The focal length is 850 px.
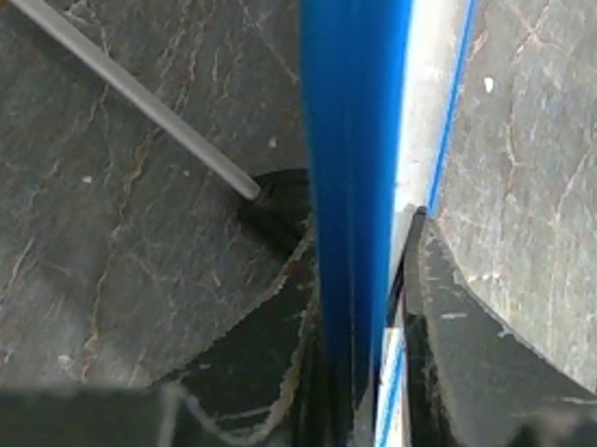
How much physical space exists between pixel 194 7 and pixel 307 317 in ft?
0.47

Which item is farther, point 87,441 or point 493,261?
point 493,261

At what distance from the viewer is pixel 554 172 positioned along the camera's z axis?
1.263ft

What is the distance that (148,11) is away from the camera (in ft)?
0.70

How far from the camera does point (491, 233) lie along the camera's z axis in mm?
334

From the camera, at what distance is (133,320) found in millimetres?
205

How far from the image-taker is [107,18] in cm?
20.6

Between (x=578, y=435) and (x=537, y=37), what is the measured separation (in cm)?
37.4

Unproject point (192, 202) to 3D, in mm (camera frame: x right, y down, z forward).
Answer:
(-27, -6, 221)

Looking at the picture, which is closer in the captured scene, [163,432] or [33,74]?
[163,432]

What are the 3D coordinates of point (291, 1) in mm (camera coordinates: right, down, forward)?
(-2, -68, 256)

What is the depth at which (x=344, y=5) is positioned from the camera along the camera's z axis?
6.6cm

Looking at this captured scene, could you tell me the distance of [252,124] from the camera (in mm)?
240

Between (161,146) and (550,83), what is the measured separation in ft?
0.78

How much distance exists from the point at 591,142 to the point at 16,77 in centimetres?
31.5

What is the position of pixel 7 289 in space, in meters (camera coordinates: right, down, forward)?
(-0.059, 0.013, 0.183)

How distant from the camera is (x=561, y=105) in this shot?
0.40 meters

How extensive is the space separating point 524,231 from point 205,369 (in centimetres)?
28.6

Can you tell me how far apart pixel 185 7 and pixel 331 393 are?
0.481 feet

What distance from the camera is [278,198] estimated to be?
0.23 m

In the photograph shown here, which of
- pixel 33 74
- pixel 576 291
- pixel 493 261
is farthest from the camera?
pixel 576 291

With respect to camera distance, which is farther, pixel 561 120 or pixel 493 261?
pixel 561 120

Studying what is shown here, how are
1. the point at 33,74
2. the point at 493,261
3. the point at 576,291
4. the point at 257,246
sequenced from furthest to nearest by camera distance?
the point at 576,291, the point at 493,261, the point at 257,246, the point at 33,74
